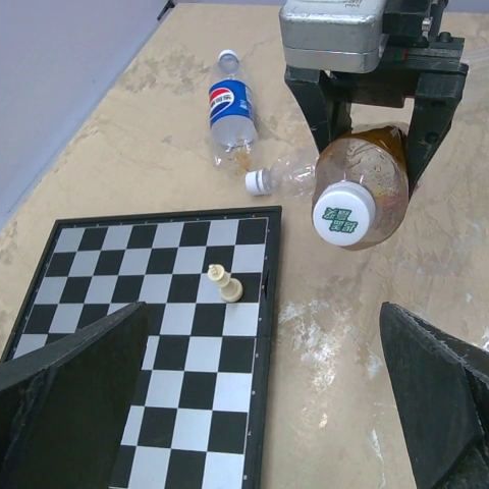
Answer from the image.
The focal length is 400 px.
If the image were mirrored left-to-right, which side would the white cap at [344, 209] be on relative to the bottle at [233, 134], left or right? left
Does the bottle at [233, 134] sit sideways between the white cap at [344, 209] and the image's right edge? no
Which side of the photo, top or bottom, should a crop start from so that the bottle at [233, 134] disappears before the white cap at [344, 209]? top
